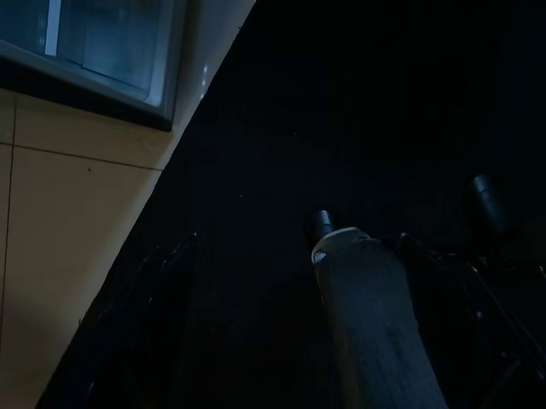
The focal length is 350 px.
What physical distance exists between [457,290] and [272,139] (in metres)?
0.583

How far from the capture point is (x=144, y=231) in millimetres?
661

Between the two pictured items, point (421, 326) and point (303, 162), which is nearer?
point (421, 326)

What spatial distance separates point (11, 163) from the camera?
669mm

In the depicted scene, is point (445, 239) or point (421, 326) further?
point (445, 239)

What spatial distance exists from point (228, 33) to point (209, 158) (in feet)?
0.757

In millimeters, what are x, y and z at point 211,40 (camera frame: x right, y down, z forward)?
(-130, -290, 635)

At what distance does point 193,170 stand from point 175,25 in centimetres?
25.1

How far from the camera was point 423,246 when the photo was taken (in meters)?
0.094

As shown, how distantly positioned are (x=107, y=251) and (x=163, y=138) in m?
0.247

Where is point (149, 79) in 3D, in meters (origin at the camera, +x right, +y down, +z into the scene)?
(-0.215, -0.193, 0.560)

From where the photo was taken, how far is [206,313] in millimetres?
658

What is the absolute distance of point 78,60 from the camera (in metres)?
0.404

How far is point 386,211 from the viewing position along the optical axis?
0.637m

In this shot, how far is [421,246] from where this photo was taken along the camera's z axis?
0.095m

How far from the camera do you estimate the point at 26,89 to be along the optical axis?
30.7 centimetres

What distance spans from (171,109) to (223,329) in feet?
1.391

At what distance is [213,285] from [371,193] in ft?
1.122

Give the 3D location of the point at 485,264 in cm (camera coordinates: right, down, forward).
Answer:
(36.4, 12.0, 62.3)

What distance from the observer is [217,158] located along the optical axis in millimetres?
648
